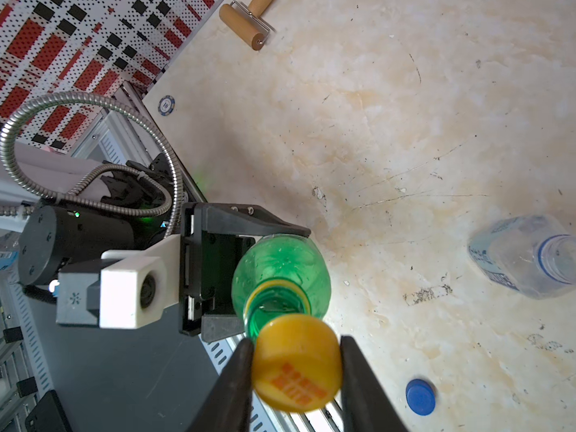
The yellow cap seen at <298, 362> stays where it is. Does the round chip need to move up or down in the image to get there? down
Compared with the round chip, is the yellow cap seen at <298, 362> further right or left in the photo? right
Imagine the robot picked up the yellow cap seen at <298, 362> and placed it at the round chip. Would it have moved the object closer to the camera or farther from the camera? farther
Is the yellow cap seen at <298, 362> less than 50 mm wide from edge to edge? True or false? True.
